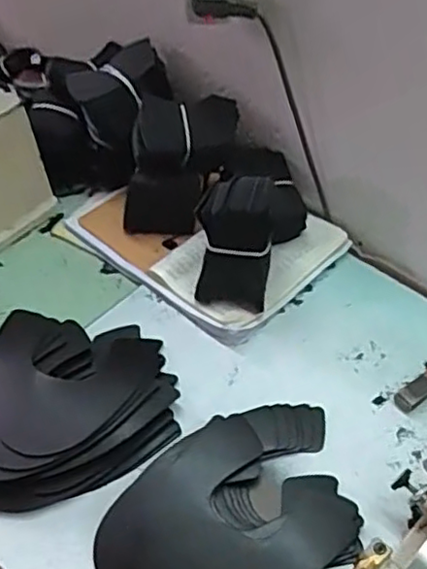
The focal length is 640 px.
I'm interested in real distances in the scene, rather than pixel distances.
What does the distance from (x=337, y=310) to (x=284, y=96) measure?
0.244 meters

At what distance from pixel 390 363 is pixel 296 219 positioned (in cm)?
19.9

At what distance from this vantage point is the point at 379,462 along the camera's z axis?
604 mm

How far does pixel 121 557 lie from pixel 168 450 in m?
0.114

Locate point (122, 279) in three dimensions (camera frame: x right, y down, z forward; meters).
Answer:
(-0.108, -0.002, 0.793)

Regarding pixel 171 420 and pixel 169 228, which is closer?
pixel 171 420

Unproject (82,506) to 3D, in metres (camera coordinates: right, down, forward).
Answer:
(-0.126, 0.212, 0.594)

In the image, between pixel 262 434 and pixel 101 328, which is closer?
pixel 262 434

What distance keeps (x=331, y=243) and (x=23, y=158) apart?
0.376 m

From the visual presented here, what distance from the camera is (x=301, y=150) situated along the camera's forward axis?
0.794 metres

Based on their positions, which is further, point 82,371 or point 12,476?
point 82,371

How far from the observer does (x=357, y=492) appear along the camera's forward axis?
0.581 m

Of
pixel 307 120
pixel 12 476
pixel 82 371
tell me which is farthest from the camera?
pixel 307 120

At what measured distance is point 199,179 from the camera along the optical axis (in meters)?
0.807

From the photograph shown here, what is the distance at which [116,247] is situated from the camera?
830mm

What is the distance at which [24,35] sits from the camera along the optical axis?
1218 millimetres

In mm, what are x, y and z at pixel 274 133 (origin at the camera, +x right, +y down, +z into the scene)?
(74, -172, 808)

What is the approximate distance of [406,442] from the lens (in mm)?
619

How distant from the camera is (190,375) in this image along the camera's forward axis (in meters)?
0.685

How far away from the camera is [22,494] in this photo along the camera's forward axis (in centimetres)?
58.7

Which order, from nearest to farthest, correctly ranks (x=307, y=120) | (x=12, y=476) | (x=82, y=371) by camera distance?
(x=12, y=476), (x=82, y=371), (x=307, y=120)

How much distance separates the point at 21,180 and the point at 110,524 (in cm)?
44.6

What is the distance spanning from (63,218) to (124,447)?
361 mm
